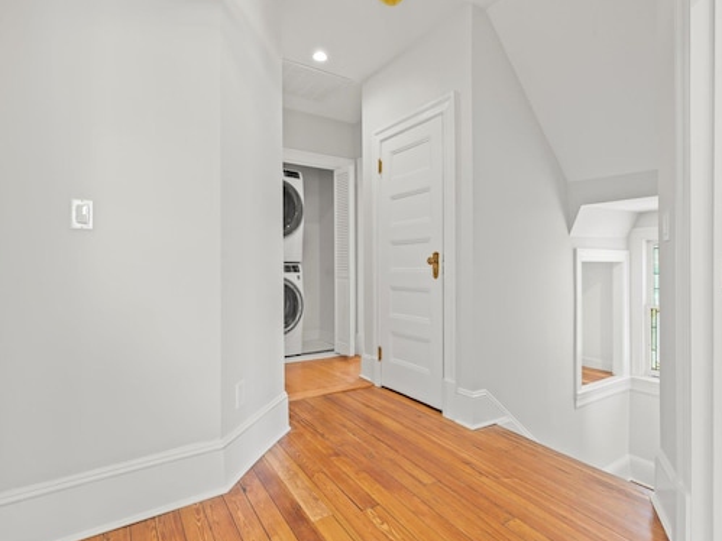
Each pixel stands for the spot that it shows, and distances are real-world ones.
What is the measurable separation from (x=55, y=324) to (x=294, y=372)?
2475mm

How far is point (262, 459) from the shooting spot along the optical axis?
2020 mm

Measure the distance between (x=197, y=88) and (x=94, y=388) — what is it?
4.04 ft

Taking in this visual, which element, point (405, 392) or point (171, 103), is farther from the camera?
point (405, 392)

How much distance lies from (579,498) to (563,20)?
2.46 metres

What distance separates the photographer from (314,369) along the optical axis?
3.83 m

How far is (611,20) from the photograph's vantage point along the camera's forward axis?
2.10m

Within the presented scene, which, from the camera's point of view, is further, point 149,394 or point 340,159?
point 340,159

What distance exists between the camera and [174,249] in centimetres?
163

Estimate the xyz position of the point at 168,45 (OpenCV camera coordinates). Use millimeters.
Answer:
(-766, -899, 1608)

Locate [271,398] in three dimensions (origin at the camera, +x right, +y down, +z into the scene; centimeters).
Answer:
(-49, 70, 223)

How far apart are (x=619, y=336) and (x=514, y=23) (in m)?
2.74

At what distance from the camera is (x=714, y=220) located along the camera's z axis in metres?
1.17

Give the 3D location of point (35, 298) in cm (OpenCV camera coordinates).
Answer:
(-109, 9, 138)

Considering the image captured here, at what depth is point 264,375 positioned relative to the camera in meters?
2.14

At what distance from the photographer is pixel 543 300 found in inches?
114

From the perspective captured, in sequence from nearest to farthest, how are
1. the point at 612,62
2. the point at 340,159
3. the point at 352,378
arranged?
the point at 612,62 < the point at 352,378 < the point at 340,159

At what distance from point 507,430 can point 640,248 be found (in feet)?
7.22

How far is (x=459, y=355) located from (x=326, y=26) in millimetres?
2344

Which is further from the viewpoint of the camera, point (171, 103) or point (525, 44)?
point (525, 44)

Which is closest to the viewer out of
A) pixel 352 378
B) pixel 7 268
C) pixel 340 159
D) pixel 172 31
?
pixel 7 268

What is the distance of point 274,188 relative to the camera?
2.29 meters

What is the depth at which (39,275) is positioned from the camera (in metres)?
1.39
